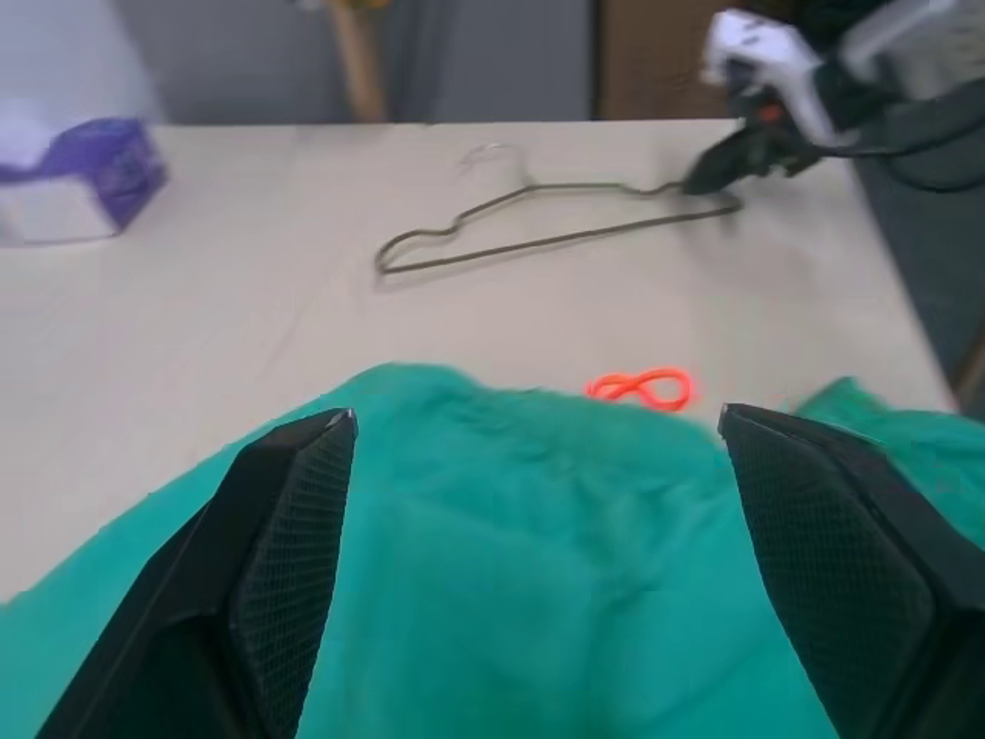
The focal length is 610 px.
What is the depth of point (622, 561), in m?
0.203
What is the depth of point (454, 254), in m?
0.436
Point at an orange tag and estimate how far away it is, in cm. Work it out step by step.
Pixel: (639, 384)
Edges: (585, 389), (694, 389)
Apparent size = 694 − 585 = 109 px
True size ≈ 6.0 cm
Depth = focal length × true size / apparent size = 610 × 6.0 / 109 = 33.6 cm
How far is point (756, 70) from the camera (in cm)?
36.6
